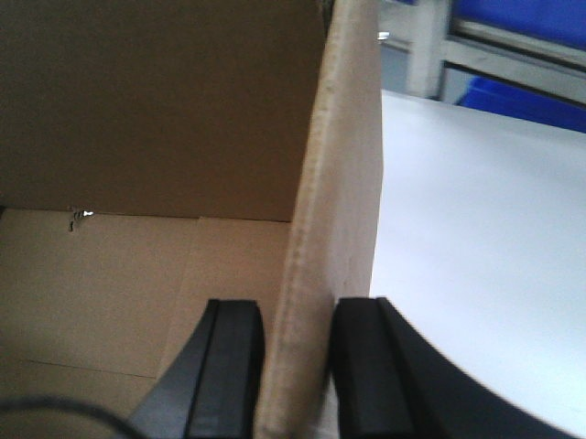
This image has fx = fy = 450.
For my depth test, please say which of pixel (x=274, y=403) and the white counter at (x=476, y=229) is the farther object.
the white counter at (x=476, y=229)
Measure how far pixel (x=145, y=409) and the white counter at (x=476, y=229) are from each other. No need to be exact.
around 54 cm
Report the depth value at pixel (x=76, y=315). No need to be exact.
around 36 cm
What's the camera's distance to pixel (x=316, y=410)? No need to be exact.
around 9 cm
